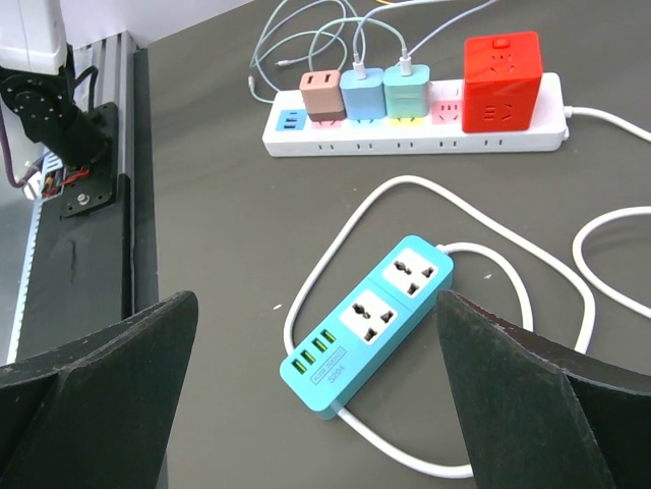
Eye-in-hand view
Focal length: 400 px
If you cropped rows off the bottom of the photo one at a time, which of the power strip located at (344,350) or the red adapter would disappear first? Return JSON.
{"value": "the power strip"}
Suppose the red adapter is slid to the left in the camera's view while the gripper stays still. Relative to the gripper, is the red adapter moving toward it or away from it? Return JSON.
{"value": "toward it"}
Pushing the red adapter leftward: does that bring it nearer the image centre? Return JSON.
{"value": "yes"}
